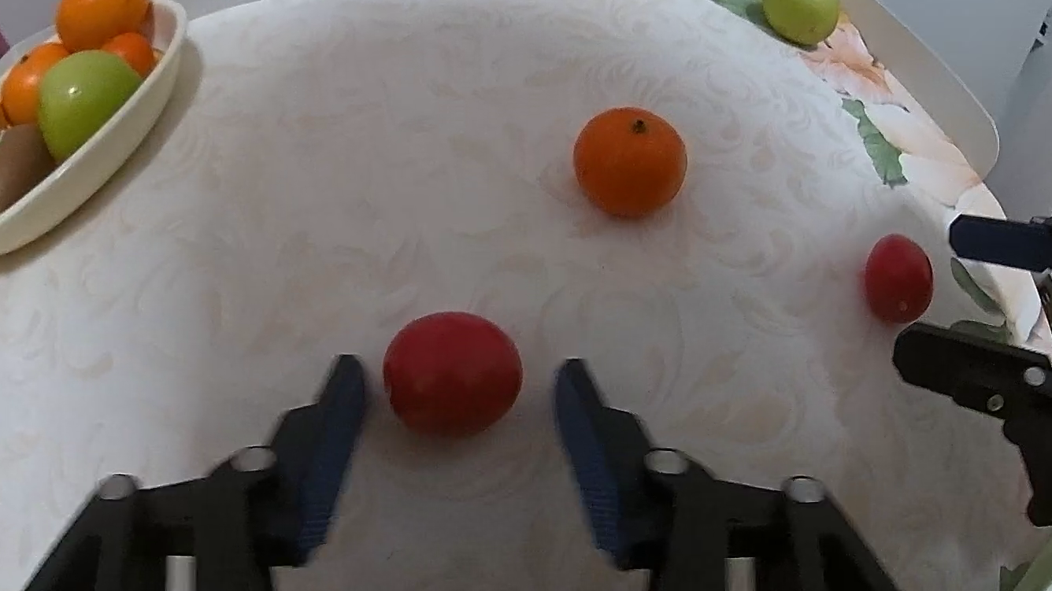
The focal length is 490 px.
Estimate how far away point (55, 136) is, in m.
0.142
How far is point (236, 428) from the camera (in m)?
0.116
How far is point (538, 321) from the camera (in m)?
0.133
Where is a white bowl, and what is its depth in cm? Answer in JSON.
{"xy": [109, 149], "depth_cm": 15.4}
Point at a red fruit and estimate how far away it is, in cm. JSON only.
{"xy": [450, 369], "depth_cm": 10.1}
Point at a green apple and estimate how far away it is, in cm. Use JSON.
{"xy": [800, 0], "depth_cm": 20.4}
